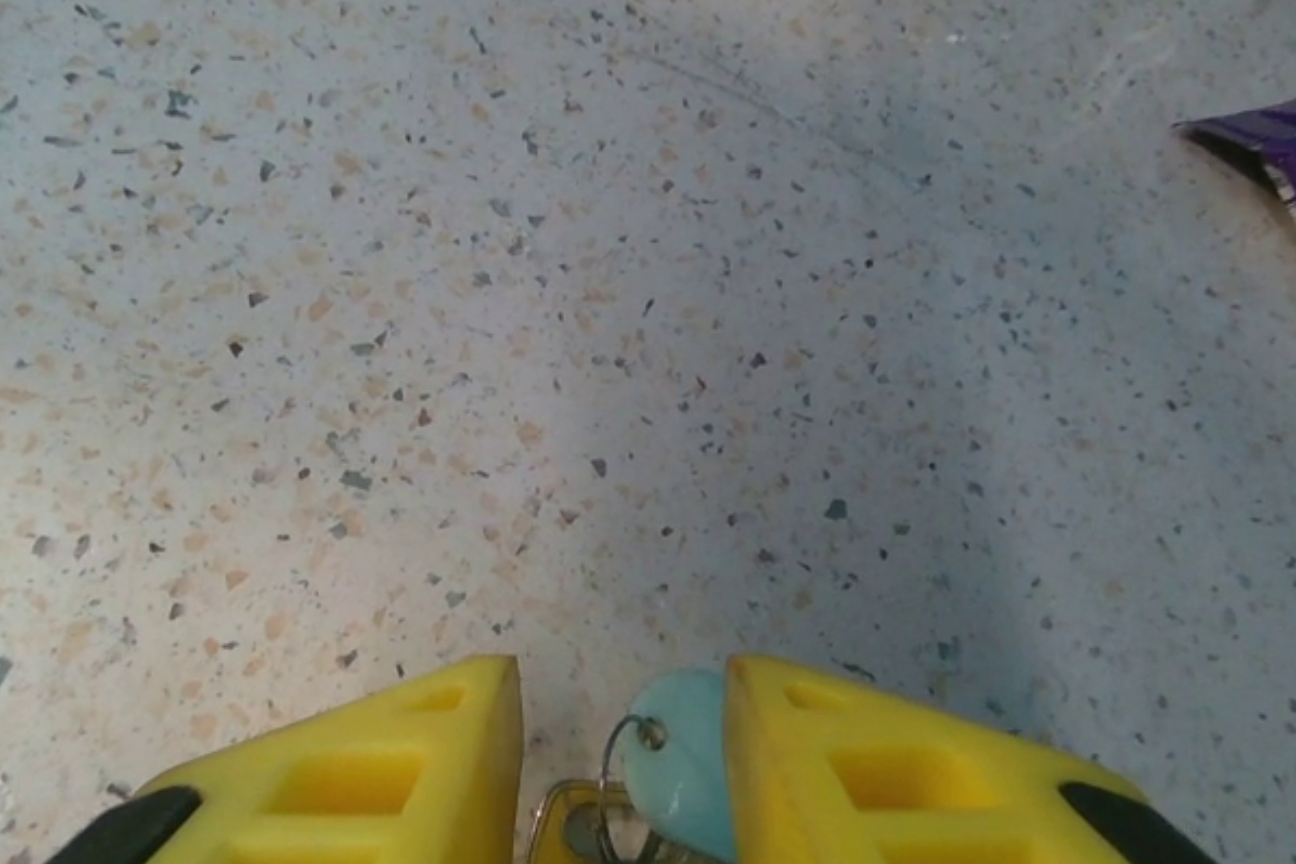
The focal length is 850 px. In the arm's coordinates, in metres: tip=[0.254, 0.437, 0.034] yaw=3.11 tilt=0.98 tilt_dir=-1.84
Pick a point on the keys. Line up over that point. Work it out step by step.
Keys: pixel (677, 778)
Spot straight below the gripper: (570, 718)
Error right in the image: about 0.010 m
Error up in the image: about -0.008 m
Image right, in the arm's axes = (cos(yaw), sin(yaw)) = (cos(3.11), sin(3.11)) = (-1.000, 0.032)
Image up, in the arm's axes = (-sin(yaw), cos(yaw)) = (-0.032, -1.000)
Move = error right * image right + error up * image up = 0.010 * (-1.000, 0.032) + (-0.008) * (-0.032, -1.000) = (-0.010, 0.008) m
Target = tip + move = (0.254, 0.437) + (-0.010, 0.008) = (0.244, 0.445) m
Distance to move = sqrt((-0.010)^2 + 0.008^2) = 0.013 m
Lined up already (within 0.02 m)? 0.013 < 0.02, so yes
